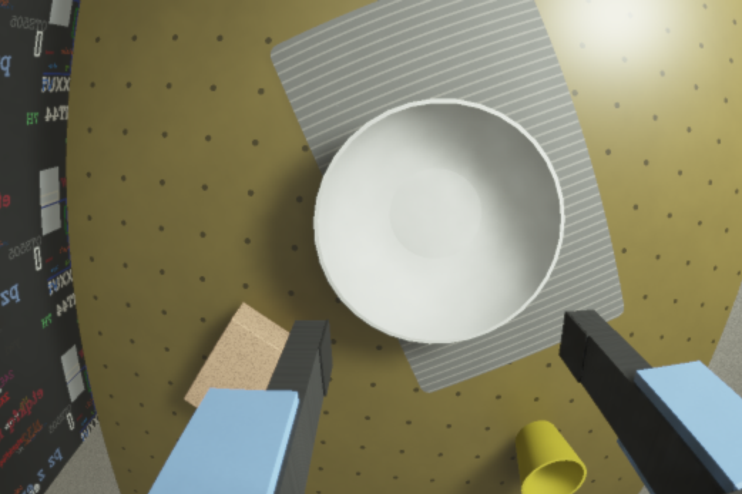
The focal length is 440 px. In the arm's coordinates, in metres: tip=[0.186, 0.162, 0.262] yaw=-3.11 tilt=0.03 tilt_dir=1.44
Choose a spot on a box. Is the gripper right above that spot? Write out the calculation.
Box: pixel (241, 356)
Where the gripper would land: (407, 188)
Error right in the image ≈ -0.158 m
Error up in the image ≈ -0.144 m
Image right, in the arm's axes = (cos(yaw), sin(yaw)) = (cos(-3.11), sin(-3.11)) = (-1.000, -0.032)
Image up, in the arm's axes = (-sin(yaw), cos(yaw)) = (0.032, -1.000)
Move = error right × image right + error up × image up = -0.158 × (-1.000, -0.032) + (-0.144) × (0.032, -1.000) = (0.153, 0.149) m
New position = tip + move = (0.186, 0.162) + (0.153, 0.149) = (0.339, 0.311) m
Distance to move = √(0.153² + 0.149²) = 0.214 m
Lined up (within 0.02 m)? 0.214 ≥ 0.02, so no
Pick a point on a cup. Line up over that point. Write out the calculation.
Cup: pixel (540, 452)
Where the gripper would land: (407, 188)
Error right in the image ≈ 0.133 m
Error up in the image ≈ -0.261 m
Image right, in the arm's axes = (cos(yaw), sin(yaw)) = (cos(-3.11), sin(-3.11)) = (-1.000, -0.032)
Image up, in the arm's axes = (-sin(yaw), cos(yaw)) = (0.032, -1.000)
Move = error right × image right + error up × image up = 0.133 × (-1.000, -0.032) + (-0.261) × (0.032, -1.000) = (-0.141, 0.257) m
New position = tip + move = (0.186, 0.162) + (-0.141, 0.257) = (0.045, 0.419) m
Distance to move = √((-0.141)² + 0.257²) = 0.293 m
Already lined up (within 0.02 m)? 0.293 ≥ 0.02, so no
